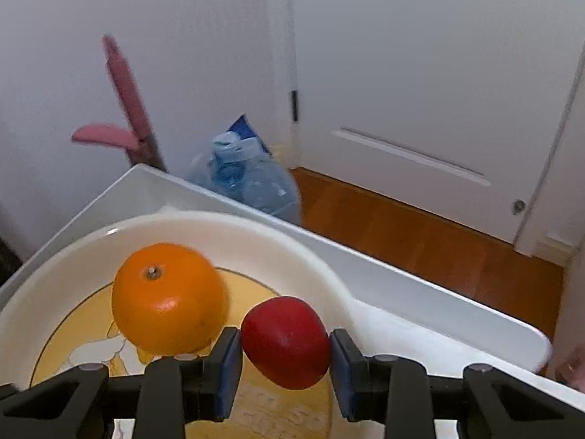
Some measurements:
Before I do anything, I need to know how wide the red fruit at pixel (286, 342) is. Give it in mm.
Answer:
26 millimetres
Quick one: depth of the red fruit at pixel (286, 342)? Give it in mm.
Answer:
131 millimetres
